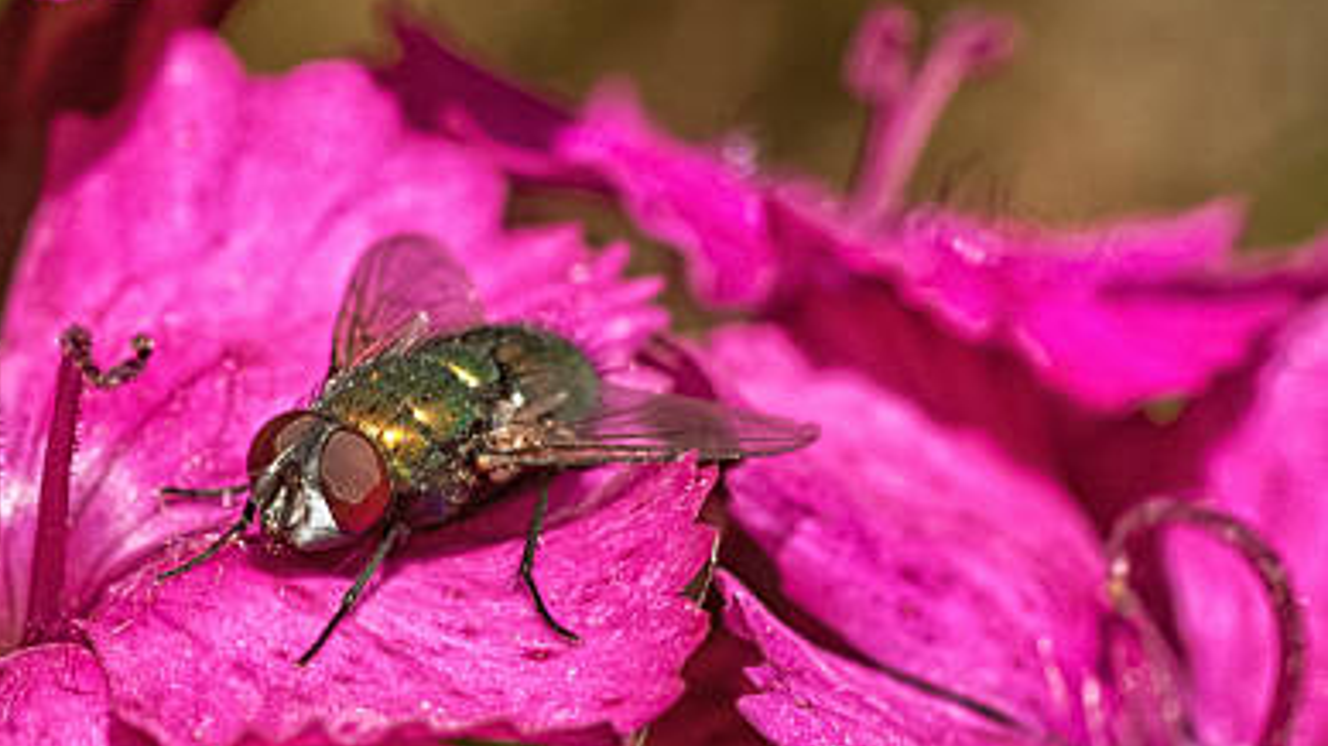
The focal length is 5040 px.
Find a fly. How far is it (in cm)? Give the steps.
Position in the image: (453, 426)
Edges: (172, 494), (809, 426)
Size in the image = sqrt((809 - 172)^2 + (494 - 426)^2) = 641 px
True size ≈ 1.1 cm
Depth = focal length * true size / size in the image = 5040 * 1.1 / 641 = 8.6 cm
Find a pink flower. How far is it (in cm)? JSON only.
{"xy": [56, 562], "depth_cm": 8.6}
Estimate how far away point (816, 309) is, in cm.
9.6
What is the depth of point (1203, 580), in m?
0.10
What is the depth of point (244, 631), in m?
0.08
